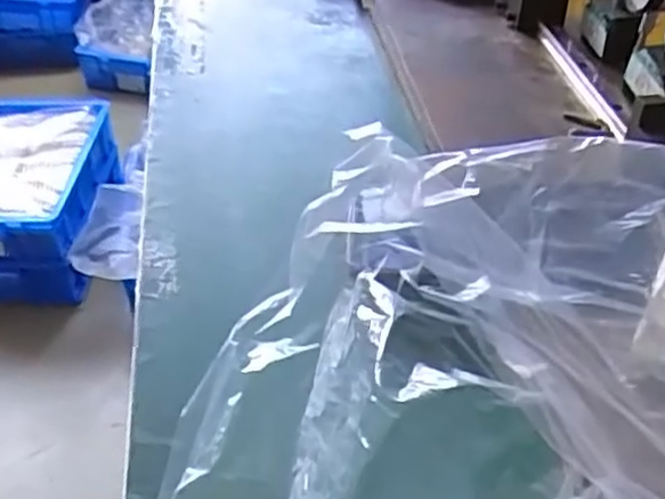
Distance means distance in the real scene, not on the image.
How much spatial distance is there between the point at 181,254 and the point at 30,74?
2009mm

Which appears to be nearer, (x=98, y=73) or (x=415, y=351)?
(x=415, y=351)

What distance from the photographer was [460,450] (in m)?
0.29

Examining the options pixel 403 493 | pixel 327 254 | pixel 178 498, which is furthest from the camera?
pixel 327 254

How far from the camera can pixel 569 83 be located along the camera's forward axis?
0.56 metres

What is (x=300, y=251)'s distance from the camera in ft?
1.18

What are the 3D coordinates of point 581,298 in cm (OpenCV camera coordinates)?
(10.0, 2.0, 31.4)

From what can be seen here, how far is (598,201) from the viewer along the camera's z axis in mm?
307

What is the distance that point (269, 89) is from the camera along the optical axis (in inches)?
23.50

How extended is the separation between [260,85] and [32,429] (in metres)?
1.00

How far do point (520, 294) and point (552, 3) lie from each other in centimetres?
37.7

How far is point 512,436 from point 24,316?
1.38 meters

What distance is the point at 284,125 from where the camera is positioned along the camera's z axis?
1.818 ft

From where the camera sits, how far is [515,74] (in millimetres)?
581

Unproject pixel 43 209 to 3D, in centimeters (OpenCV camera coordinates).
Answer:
(-52.6, -7.3, 142.7)

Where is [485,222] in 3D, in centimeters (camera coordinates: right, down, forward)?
(5.8, -1.0, 29.7)

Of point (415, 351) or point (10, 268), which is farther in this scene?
point (10, 268)

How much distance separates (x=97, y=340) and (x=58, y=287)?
13.5 centimetres

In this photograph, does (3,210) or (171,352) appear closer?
(171,352)

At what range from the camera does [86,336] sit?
4.722 feet

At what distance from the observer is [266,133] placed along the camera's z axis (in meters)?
0.55

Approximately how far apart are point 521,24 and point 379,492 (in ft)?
1.53

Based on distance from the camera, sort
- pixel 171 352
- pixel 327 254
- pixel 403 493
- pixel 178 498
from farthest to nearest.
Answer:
pixel 171 352 > pixel 327 254 > pixel 178 498 > pixel 403 493
